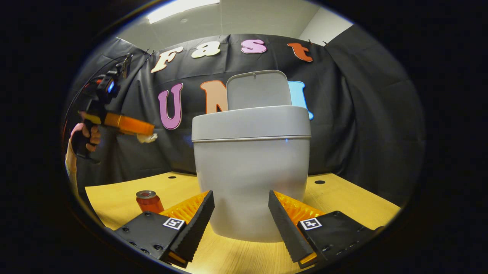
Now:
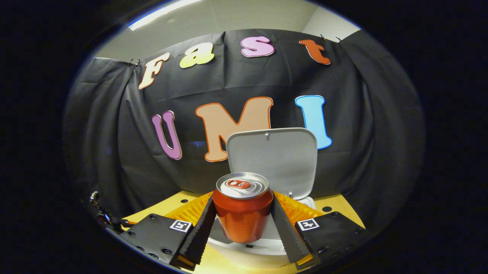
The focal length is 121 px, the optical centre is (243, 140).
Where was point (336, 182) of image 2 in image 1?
[323, 157]
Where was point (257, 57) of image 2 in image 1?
[252, 53]
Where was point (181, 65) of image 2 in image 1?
[192, 56]
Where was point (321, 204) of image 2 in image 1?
[313, 179]
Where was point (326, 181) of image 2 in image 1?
[314, 154]
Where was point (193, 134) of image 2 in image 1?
[194, 106]
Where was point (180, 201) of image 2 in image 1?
[168, 177]
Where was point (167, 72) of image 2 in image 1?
[179, 60]
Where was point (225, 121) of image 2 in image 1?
[223, 94]
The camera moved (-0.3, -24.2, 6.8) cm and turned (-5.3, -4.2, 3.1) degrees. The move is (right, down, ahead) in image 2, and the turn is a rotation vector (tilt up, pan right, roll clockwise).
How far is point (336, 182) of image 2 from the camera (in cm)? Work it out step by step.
Same point in image 1: (323, 157)
Lens distortion: too large to triangulate
Depth ~ 49.8 cm
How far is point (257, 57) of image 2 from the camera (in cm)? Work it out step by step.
Same point in image 1: (252, 53)
Lens distortion: too large to triangulate
Depth ~ 49.2 cm
